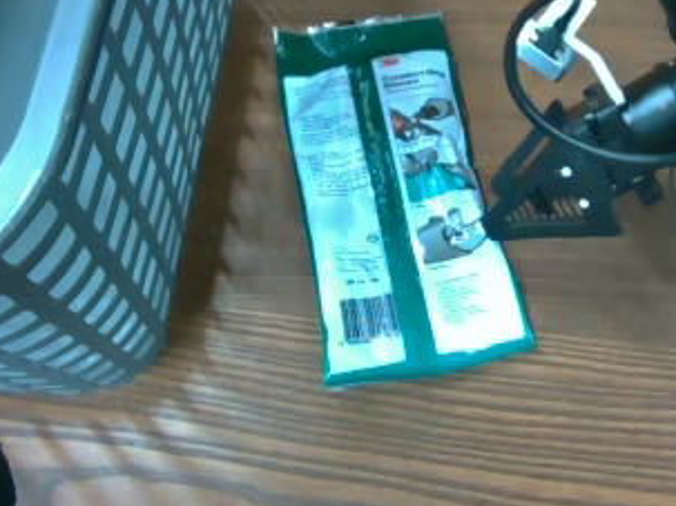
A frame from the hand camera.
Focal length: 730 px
Seen from the camera, the spot at pixel (155, 446) lies at a depth of 47 cm.
The range from the camera to the spot at pixel (476, 170) is 52 cm.
In camera coordinates, the spot at pixel (422, 18) has a depth of 57 cm.
The spot at pixel (192, 426) appears at a camera distance of 47 cm.
Measured in 3D, the distance from the spot at pixel (195, 132) to the spot at pixel (625, 302) is 31 cm.
The camera sees the spot at pixel (195, 132) at a depth of 48 cm.
Looking through the camera, the spot at pixel (97, 484) is about 46 cm away.
